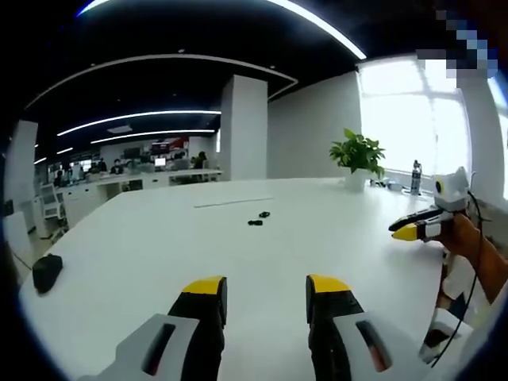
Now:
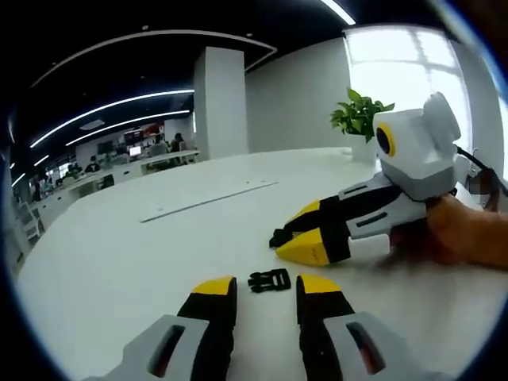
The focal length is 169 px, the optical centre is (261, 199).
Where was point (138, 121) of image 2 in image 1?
[165, 133]
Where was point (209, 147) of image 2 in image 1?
[231, 169]
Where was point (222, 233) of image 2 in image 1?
[240, 212]
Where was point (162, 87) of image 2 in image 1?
[190, 106]
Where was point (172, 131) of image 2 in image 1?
[196, 148]
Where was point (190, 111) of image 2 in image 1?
[214, 131]
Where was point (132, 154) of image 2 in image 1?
[157, 164]
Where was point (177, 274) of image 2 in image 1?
[220, 221]
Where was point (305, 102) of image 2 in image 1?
[320, 134]
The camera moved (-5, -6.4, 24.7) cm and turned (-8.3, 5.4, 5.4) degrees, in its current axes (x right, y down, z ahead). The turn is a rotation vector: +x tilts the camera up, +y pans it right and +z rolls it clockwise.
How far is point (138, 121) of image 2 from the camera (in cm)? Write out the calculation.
Same point in image 1: (165, 133)
Lens distortion: too large to triangulate
Depth: about 367.6 cm
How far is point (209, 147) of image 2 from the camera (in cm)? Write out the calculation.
Same point in image 1: (231, 169)
Lens distortion: small
Corrected for the turn = (231, 169) rotated by (8.3, -5.4, -5.4) degrees = (209, 146)
Parallax in y = 146 - 147 = -1 px, too small to triangulate
Depth: about 269.0 cm
